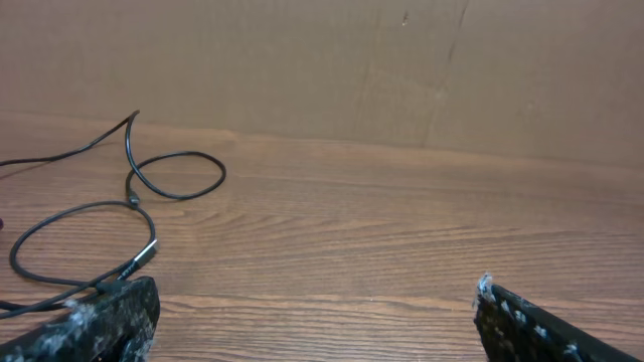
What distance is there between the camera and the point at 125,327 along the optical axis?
79mm

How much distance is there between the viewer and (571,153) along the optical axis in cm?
70.9

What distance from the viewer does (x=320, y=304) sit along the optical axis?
297 mm

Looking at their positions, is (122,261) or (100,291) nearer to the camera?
(100,291)

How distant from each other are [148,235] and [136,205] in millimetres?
59

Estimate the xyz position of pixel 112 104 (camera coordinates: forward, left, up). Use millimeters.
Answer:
(560, 364, 134)

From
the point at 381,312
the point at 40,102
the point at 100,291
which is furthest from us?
the point at 40,102

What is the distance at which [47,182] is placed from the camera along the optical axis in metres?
0.39

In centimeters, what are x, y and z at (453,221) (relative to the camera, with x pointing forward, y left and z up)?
(44.3, -17.7, -5.5)

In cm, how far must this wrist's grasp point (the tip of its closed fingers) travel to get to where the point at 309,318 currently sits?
20.6

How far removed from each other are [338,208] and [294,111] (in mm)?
247

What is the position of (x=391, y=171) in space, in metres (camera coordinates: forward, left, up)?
(0.547, -0.115, 0.017)

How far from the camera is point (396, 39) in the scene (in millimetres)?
556

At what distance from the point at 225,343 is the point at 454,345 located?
191 mm

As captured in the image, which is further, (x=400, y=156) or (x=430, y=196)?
(x=400, y=156)

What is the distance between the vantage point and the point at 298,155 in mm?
551

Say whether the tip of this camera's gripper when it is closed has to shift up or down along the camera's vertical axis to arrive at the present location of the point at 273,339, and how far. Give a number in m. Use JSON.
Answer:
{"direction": "down", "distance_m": 0.093}

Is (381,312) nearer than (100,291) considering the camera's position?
No

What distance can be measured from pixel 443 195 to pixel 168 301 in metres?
0.39

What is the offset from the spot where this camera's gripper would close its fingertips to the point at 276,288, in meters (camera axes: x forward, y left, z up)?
(0.211, 0.043, -0.066)

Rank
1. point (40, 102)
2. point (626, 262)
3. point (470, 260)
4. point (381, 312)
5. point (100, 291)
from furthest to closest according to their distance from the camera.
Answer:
point (40, 102), point (626, 262), point (470, 260), point (381, 312), point (100, 291)

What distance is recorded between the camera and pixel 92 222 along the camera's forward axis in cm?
34.6

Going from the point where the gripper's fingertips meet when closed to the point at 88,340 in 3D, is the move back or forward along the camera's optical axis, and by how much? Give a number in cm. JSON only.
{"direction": "back", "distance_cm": 2.9}

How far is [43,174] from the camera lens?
0.41m

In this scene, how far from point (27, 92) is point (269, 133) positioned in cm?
40.0

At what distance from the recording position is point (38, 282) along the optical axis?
0.28 meters

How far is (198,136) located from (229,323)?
0.38 meters
